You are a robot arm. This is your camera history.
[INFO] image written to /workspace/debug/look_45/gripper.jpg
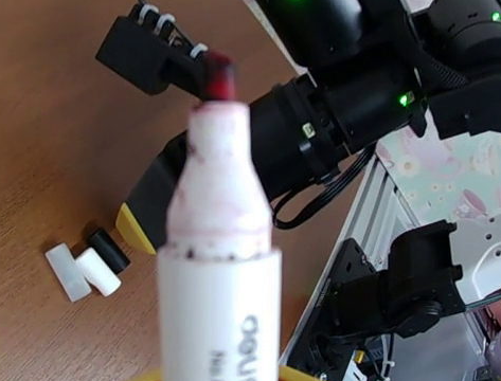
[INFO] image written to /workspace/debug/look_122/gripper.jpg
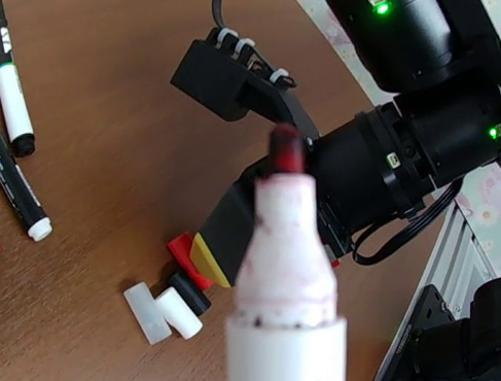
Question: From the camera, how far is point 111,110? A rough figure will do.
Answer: 30 cm

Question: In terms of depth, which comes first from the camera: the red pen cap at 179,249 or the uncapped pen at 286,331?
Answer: the uncapped pen

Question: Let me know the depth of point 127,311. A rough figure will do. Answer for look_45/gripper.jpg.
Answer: 29 cm

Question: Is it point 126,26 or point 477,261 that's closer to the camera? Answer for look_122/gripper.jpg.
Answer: point 126,26

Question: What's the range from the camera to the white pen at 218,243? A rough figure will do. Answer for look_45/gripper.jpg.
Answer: 5 cm

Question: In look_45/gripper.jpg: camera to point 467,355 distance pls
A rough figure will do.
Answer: 69 cm

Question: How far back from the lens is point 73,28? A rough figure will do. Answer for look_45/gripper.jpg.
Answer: 34 cm

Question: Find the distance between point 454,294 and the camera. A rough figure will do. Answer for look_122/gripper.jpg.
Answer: 51 cm

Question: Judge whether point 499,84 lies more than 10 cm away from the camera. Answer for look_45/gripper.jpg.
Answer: yep

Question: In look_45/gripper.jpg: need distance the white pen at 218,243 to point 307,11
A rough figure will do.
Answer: 17 cm

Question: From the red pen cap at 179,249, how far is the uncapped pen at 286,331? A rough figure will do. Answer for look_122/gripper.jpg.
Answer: 24 cm

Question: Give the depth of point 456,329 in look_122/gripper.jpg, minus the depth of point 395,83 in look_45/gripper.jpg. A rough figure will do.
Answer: 13 cm

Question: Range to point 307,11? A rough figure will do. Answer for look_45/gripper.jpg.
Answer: 19 cm

